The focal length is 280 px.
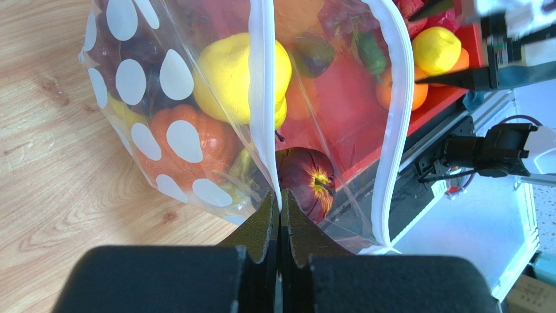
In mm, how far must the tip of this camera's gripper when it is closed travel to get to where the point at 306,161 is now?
59

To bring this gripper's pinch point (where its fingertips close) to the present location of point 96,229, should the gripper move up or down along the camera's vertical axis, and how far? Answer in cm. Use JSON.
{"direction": "down", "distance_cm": 5.5}

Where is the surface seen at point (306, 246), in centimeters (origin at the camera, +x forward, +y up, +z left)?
(7.7, -2.4, -0.7)

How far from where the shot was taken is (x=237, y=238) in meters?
0.084

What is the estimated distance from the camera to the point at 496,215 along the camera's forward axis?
2.378 feet

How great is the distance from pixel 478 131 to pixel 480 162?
0.188 m

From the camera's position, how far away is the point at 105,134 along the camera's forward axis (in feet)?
0.952

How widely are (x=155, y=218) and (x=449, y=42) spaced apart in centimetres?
45.8

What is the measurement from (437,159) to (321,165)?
45.0 centimetres

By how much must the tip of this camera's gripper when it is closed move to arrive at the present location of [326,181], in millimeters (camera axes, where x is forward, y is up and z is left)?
(56, 3, -33)

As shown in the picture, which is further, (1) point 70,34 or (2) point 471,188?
(2) point 471,188

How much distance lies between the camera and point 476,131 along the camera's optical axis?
63.8cm

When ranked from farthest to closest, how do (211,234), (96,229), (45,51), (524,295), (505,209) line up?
(524,295) > (505,209) > (211,234) > (96,229) > (45,51)

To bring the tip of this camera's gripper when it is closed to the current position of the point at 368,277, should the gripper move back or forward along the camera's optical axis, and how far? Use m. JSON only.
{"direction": "back", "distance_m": 0.117}

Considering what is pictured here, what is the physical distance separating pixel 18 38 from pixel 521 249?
1165 millimetres

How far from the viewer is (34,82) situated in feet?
0.846

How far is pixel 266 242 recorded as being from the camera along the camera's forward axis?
0.080m

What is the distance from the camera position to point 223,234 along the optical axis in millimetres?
365

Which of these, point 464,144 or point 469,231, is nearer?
point 464,144

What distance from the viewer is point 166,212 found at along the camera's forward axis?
12.89 inches

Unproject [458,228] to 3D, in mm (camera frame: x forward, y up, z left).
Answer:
(640, -157, -405)

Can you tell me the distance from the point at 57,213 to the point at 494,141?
627 millimetres

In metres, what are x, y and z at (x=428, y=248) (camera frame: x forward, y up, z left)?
(0.590, -0.189, -0.309)

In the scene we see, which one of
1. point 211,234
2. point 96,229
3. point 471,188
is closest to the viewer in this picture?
point 96,229

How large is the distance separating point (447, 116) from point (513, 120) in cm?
25.3

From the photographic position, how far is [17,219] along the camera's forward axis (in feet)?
0.860
